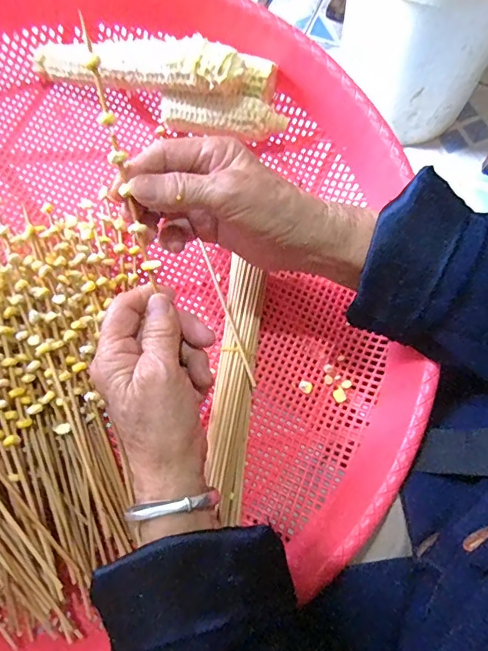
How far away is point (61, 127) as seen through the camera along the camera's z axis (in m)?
0.402

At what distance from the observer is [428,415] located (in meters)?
0.319

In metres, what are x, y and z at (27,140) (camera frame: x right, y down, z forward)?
(-0.185, -0.157, 0.399)

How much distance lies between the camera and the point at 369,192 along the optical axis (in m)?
0.388

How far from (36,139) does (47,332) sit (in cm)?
17.8

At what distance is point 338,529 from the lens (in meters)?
0.308

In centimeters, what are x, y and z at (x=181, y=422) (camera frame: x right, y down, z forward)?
(-3.4, 5.3, 25.4)

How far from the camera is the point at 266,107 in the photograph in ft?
1.284

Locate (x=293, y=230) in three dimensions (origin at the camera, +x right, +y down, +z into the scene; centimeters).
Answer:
(2.9, -5.6, 27.7)

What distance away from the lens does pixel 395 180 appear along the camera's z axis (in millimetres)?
363

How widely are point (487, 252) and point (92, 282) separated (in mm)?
271

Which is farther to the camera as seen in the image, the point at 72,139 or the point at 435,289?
the point at 72,139

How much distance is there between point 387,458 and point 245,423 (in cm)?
10.1

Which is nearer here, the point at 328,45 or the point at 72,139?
the point at 72,139

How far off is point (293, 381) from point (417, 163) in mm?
742

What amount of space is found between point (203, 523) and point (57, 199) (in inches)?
11.24

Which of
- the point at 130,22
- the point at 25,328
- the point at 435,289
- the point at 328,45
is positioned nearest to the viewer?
the point at 435,289

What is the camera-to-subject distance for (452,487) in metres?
0.293

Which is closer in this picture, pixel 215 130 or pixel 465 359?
pixel 465 359

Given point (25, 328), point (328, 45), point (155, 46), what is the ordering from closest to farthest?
1. point (25, 328)
2. point (155, 46)
3. point (328, 45)

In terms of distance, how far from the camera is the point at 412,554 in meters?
0.285

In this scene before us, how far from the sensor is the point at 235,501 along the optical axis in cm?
33.4

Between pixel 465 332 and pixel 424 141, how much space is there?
0.756 m
